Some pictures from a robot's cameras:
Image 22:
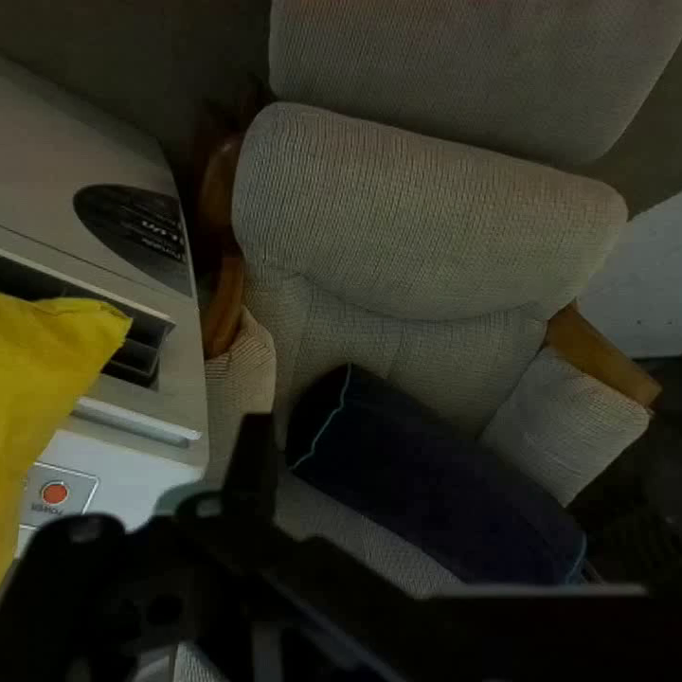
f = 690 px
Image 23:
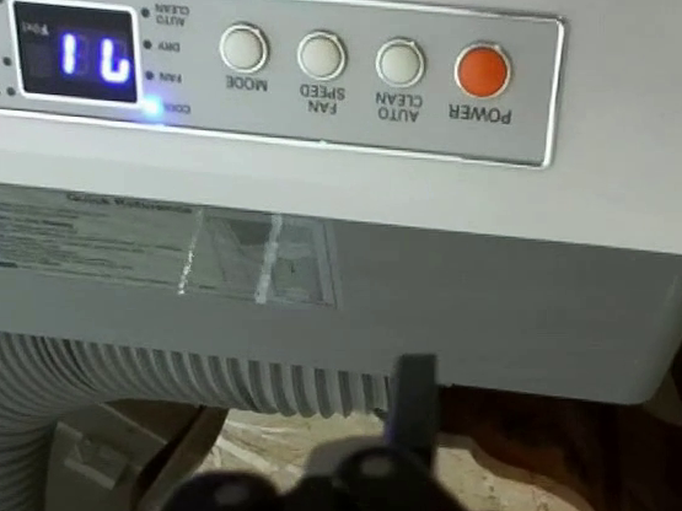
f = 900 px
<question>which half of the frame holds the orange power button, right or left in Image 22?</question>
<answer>left</answer>
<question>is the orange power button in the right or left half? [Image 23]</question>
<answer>right</answer>
